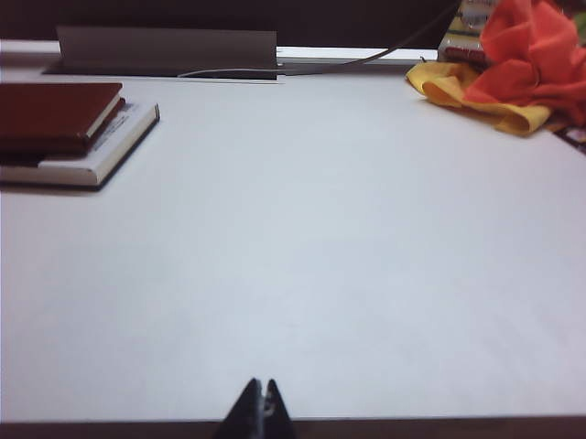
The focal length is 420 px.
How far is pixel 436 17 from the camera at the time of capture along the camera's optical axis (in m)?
0.723

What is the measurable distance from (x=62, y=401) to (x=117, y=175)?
241mm

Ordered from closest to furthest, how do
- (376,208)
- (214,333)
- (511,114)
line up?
1. (214,333)
2. (376,208)
3. (511,114)

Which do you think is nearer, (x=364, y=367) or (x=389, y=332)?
(x=364, y=367)

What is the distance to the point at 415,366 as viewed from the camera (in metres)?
0.243

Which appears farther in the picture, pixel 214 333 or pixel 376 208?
pixel 376 208

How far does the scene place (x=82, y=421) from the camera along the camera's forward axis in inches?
8.23

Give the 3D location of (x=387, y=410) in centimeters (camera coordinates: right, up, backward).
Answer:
(4.7, -10.1, -22.0)

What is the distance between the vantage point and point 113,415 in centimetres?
21.2

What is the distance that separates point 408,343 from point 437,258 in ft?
0.295

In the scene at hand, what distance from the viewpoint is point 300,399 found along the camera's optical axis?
0.223 m

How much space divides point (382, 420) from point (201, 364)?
4.05 inches

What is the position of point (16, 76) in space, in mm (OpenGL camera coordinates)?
(-434, 218, -640)

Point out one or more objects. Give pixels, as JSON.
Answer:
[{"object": "cable", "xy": [364, 60]}]

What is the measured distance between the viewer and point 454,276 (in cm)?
30.6

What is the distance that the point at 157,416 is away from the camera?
8.36 inches

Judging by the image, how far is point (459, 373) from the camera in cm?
24.0

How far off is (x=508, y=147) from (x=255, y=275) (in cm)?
35.8
